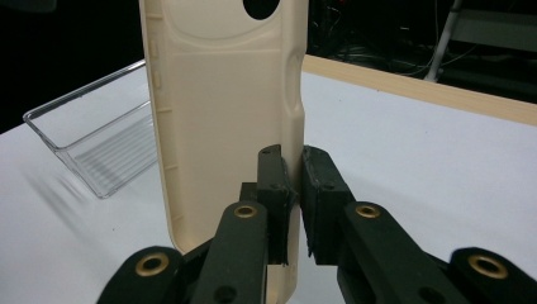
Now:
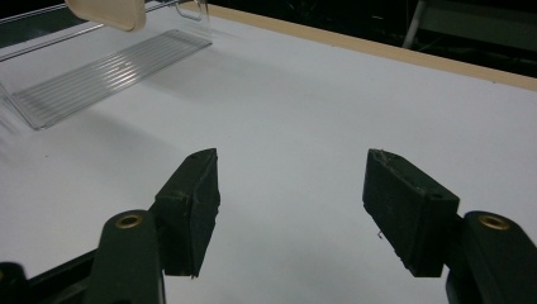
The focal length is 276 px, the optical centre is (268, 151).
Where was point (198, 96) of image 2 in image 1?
hidden
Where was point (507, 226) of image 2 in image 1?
on the gripper
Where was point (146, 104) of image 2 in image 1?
hidden
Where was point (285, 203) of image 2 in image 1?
hidden
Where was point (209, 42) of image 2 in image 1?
hidden
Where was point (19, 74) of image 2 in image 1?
[79, 133]
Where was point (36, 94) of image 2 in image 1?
[96, 156]
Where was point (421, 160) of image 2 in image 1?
[495, 236]
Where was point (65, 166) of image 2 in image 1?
[131, 241]
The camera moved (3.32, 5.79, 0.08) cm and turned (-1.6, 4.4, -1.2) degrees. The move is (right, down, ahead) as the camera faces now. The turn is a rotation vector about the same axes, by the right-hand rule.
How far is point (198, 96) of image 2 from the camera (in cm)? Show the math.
Same point in image 1: hidden, so can't triangulate
Depth: about 30.8 cm
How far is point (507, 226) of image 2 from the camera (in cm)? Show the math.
Same point in image 1: it moves with the camera, so can't triangulate
Depth: about 6.4 cm
